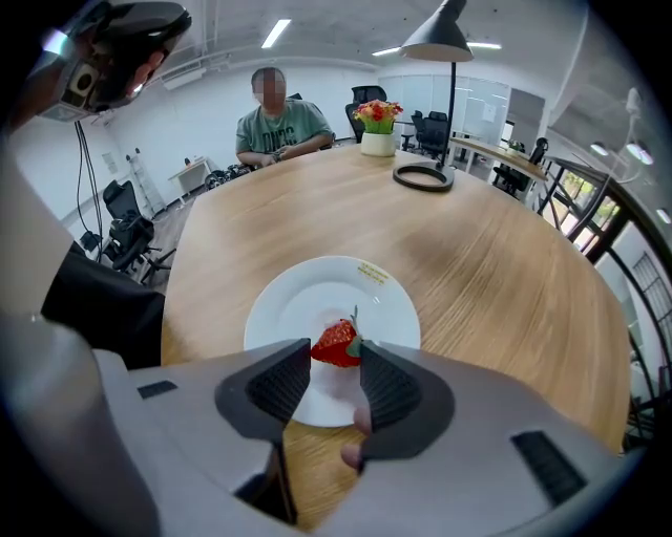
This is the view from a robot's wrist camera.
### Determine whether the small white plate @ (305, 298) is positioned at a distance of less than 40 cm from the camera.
yes

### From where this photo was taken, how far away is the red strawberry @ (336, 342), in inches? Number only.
4.2

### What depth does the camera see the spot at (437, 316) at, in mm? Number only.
130

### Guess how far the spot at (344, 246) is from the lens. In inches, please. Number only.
7.8

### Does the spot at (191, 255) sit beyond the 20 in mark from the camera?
no

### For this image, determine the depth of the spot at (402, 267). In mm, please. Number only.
170

